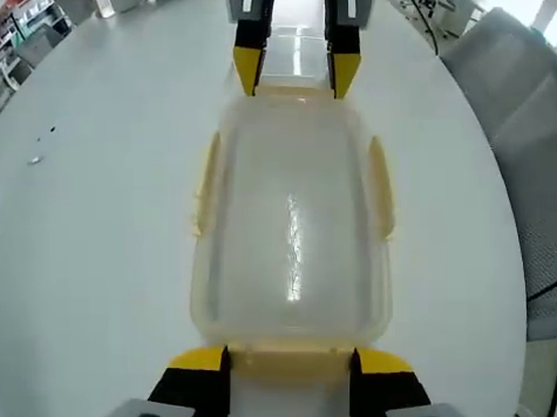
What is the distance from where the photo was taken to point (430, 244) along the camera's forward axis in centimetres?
16.6

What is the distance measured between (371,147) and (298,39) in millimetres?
211

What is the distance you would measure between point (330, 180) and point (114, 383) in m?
0.24

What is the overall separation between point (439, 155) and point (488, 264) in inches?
4.52

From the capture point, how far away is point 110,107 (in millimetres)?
245

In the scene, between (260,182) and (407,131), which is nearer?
(260,182)

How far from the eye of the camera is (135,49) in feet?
1.03

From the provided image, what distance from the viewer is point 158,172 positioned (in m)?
0.20

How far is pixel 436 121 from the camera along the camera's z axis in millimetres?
224

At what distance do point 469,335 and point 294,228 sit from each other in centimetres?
16.7

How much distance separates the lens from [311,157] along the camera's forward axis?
19.6cm

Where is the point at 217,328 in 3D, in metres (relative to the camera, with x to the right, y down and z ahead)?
(-0.040, 0.076, 0.142)

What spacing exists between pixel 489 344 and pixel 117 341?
0.30m

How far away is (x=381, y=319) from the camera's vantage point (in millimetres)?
144

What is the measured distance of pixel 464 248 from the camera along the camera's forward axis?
164 millimetres

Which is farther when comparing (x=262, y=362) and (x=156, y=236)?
(x=156, y=236)

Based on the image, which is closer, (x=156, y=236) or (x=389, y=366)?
(x=389, y=366)

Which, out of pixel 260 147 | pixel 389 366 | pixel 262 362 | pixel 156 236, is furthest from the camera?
pixel 260 147

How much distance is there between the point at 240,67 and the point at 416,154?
0.558 feet

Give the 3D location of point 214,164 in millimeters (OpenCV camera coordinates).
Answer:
(-53, -36, 196)

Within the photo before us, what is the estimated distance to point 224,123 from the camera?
215 millimetres

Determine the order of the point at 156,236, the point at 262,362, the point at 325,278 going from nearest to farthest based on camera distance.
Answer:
1. the point at 262,362
2. the point at 325,278
3. the point at 156,236

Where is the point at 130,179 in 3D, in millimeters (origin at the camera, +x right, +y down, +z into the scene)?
(-133, -29, 195)
